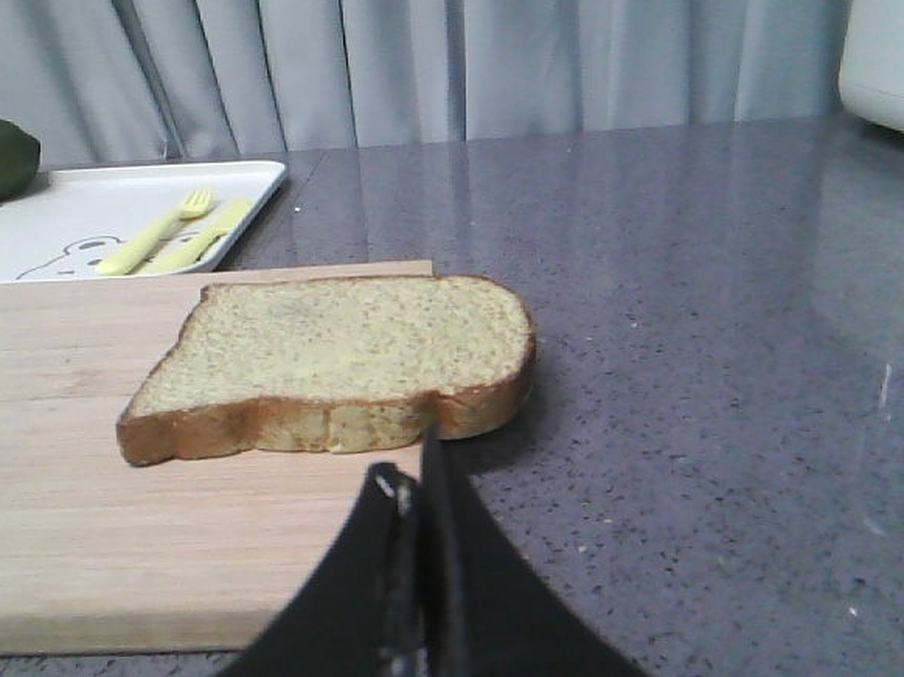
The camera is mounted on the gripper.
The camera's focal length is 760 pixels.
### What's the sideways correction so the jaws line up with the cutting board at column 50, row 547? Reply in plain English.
4.2 inches to the left, roughly.

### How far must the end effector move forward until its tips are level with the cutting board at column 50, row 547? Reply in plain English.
Estimated 3.4 inches.

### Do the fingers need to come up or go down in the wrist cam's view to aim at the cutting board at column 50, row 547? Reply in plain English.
Down, in the camera frame.

